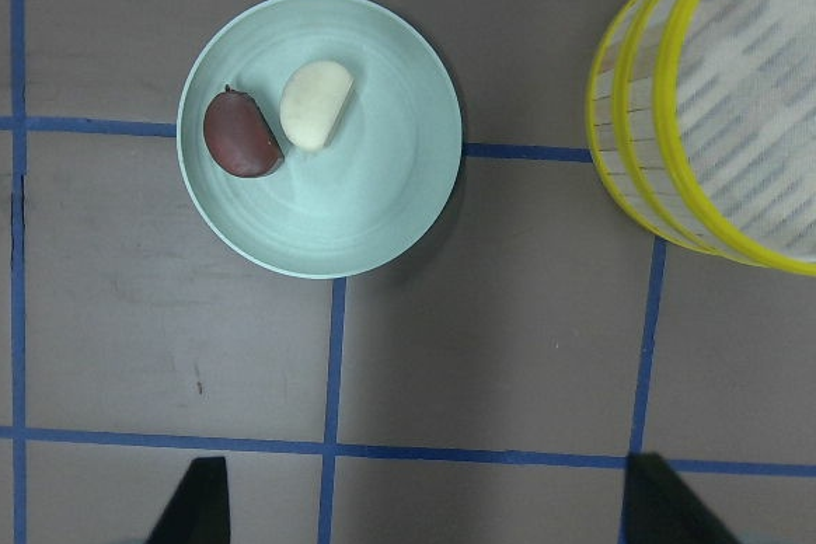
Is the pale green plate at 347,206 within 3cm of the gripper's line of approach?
no

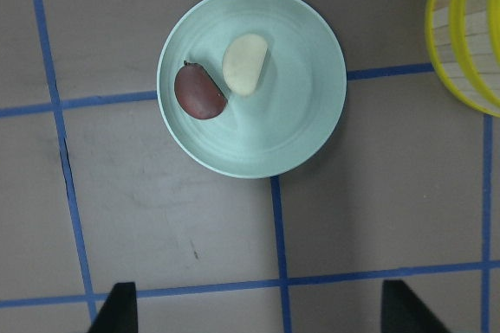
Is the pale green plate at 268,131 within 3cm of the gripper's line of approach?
no

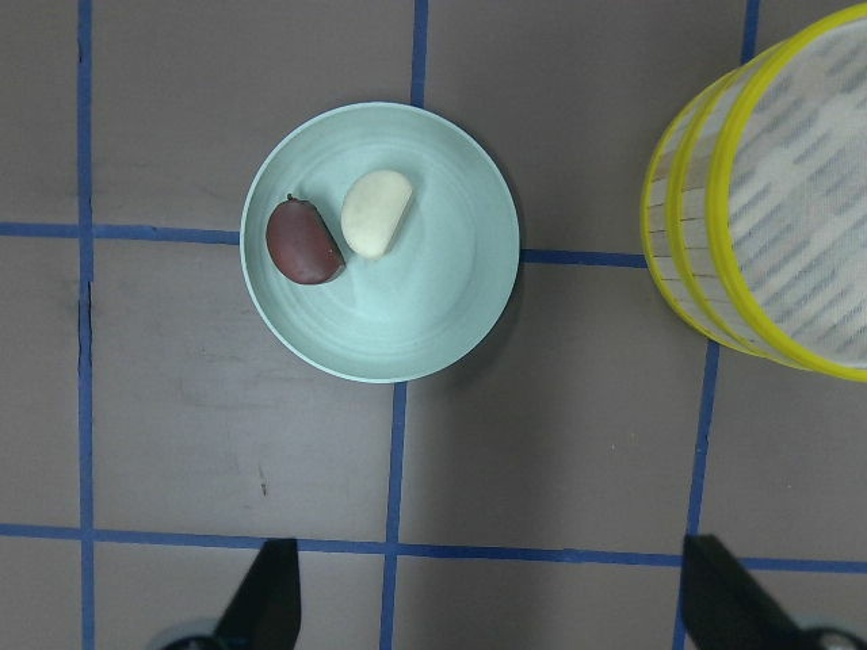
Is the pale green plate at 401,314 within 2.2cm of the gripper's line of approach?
no

